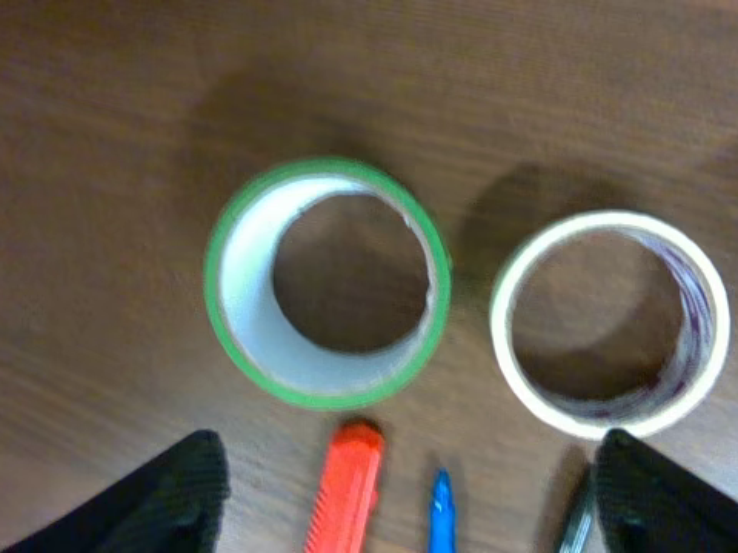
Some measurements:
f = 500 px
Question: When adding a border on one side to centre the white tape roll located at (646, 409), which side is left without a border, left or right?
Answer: left

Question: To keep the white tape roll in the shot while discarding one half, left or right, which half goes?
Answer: left

